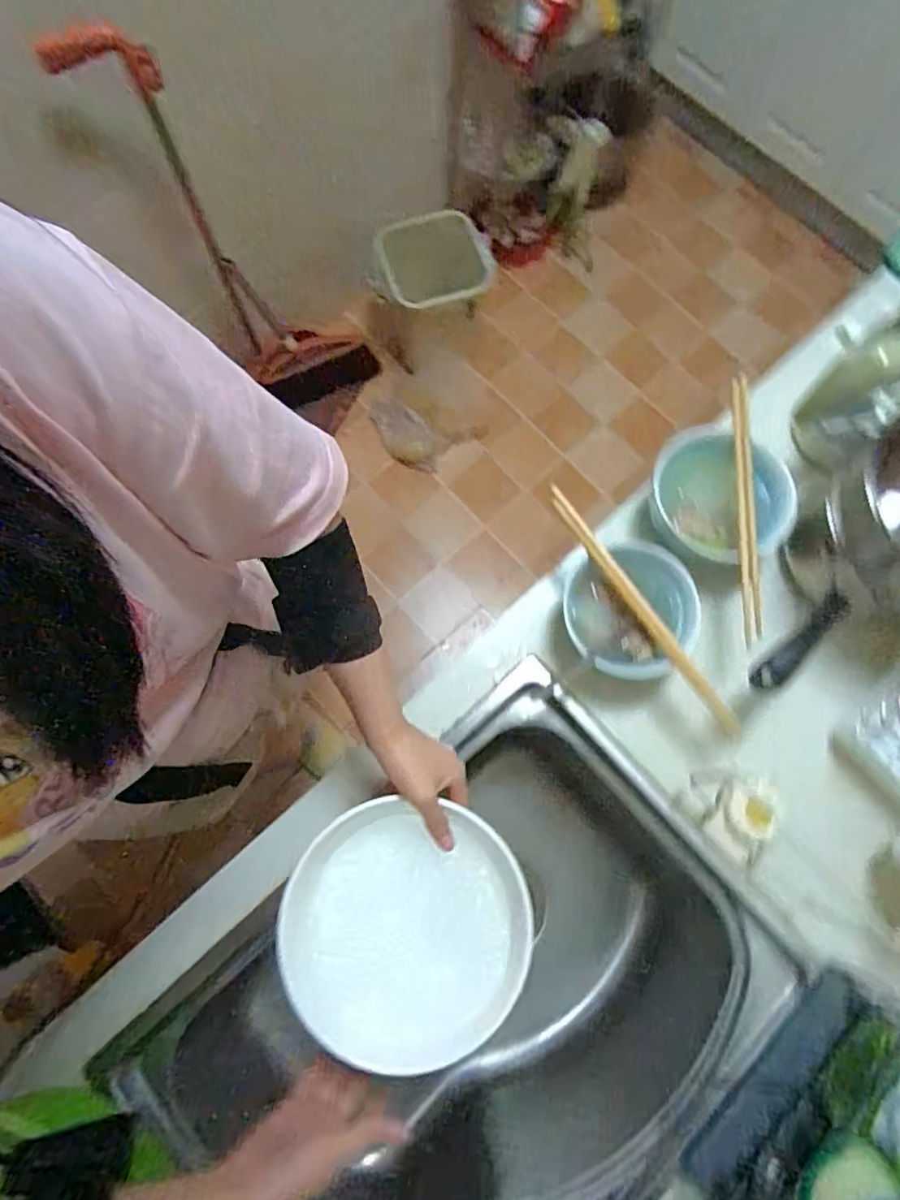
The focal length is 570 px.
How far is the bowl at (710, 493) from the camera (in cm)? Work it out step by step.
Endpoints: (648, 498), (797, 498)
Actual span: about 16.3 cm
Span in the image = 797 - 648 = 149 px
Distance from the camera = focal length * actual span / span in the image = 570 * 16.3 / 149 = 62.4 cm
